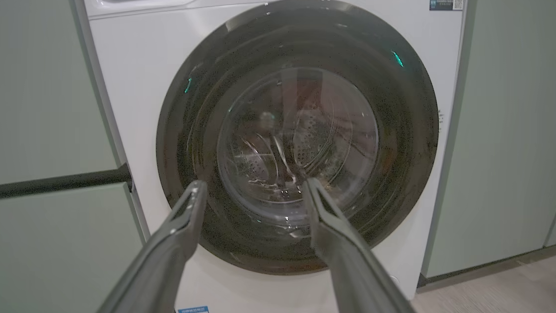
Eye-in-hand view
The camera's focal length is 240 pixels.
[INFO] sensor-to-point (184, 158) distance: 39 cm.
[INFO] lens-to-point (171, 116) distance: 35 cm.
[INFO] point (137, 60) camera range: 35 cm.
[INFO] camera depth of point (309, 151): 48 cm.
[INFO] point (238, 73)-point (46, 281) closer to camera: Point (238, 73).
